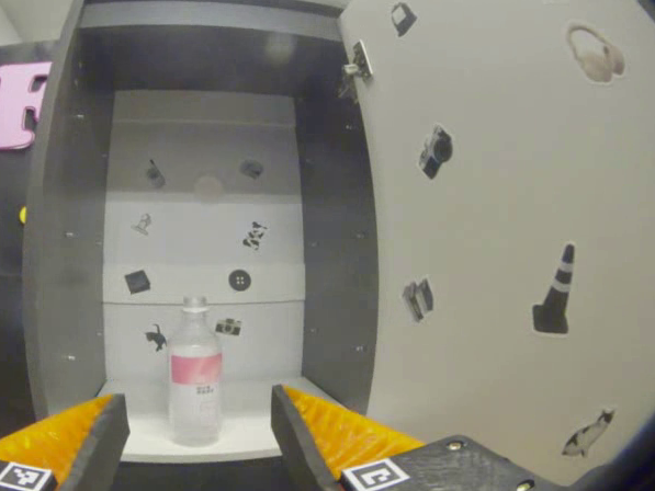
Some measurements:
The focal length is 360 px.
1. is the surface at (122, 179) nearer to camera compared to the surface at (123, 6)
no
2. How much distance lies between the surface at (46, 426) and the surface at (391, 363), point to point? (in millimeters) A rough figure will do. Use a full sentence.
The 3D distance between the surface at (46, 426) and the surface at (391, 363) comes to 329 mm.
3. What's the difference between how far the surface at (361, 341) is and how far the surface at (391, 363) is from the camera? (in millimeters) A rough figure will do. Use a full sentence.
The camera's distance to the surface at (361, 341) is greater than its distance to the surface at (391, 363) by 95 mm.
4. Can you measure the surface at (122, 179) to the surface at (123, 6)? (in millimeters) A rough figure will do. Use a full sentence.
Between the surface at (122, 179) and the surface at (123, 6), the distance is 358 mm.
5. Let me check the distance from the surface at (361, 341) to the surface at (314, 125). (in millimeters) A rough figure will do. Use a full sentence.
The surface at (314, 125) lies at a distance from the surface at (361, 341) of about 414 mm.
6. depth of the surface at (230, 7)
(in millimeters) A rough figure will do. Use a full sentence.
From where the picture was taken, the surface at (230, 7) is about 371 mm away.
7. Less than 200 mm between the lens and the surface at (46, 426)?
yes
